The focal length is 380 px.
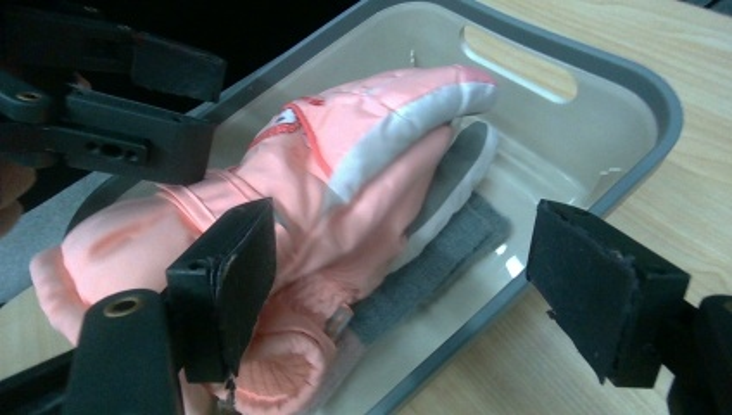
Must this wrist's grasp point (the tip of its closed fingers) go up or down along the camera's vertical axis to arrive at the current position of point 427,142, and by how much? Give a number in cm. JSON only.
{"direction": "up", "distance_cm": 3.6}

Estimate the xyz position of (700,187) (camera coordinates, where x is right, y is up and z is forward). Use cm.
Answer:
(19.7, 1.2, 21.8)

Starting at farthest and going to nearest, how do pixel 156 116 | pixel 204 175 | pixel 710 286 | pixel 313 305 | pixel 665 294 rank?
pixel 710 286 > pixel 313 305 > pixel 204 175 > pixel 156 116 > pixel 665 294

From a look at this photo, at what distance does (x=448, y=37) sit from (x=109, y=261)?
229 mm

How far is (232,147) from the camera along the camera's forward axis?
24.3 centimetres

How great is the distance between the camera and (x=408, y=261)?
0.195 m

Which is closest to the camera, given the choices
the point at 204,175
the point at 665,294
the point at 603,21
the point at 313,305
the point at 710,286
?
the point at 665,294

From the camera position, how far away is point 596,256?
0.072m

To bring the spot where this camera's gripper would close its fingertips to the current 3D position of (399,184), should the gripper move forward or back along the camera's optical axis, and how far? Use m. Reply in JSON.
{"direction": "forward", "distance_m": 0.044}

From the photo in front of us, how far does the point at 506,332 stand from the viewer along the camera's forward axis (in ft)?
0.670

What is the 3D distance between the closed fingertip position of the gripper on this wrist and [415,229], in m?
0.079

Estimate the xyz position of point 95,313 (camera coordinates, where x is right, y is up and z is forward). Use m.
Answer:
(-0.044, -0.017, 0.061)

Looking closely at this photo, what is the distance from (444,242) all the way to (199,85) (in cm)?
15.7

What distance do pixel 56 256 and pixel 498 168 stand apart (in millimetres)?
236

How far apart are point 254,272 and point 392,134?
87 mm

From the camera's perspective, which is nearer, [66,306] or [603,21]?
[66,306]

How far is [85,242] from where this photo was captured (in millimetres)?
108

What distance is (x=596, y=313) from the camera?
0.073 m

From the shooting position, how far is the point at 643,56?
10.82 inches

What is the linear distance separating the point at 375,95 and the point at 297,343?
0.332ft

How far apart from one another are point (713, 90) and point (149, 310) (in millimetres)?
339

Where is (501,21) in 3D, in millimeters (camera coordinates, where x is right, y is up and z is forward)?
(74, 101, 201)

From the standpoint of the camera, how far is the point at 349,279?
162 mm

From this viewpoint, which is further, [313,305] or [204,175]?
[313,305]

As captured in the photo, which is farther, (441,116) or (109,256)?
(441,116)

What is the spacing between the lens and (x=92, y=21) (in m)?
0.154

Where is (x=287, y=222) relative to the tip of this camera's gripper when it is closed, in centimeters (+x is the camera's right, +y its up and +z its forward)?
(-3.4, 0.4, 0.8)
